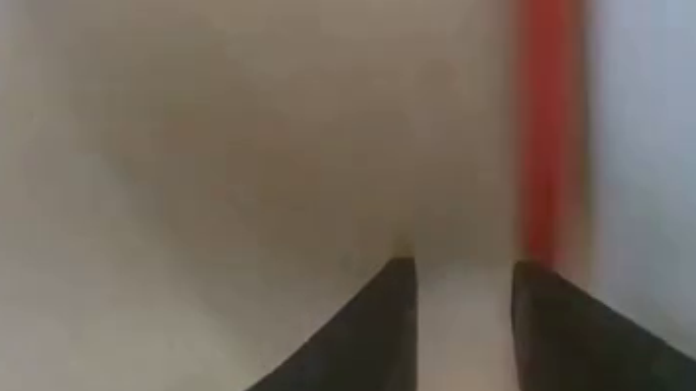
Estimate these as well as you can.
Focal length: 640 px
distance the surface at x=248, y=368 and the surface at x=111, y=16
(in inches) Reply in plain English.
A string stretched from the surface at x=248, y=368 to the surface at x=111, y=16 would measure 2.5 in.
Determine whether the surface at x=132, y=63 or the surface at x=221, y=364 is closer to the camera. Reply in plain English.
In the comparison between the surface at x=132, y=63 and the surface at x=221, y=364, the closer to the camera is the surface at x=132, y=63.
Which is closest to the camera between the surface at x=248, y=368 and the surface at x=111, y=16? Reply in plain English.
Comparing the surface at x=248, y=368 and the surface at x=111, y=16, the smaller distance from the camera belongs to the surface at x=111, y=16.
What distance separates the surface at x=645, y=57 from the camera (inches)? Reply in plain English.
The camera is separated from the surface at x=645, y=57 by 3.9 in.
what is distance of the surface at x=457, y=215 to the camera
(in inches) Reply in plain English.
From the lens, the surface at x=457, y=215 is about 4.2 in away.
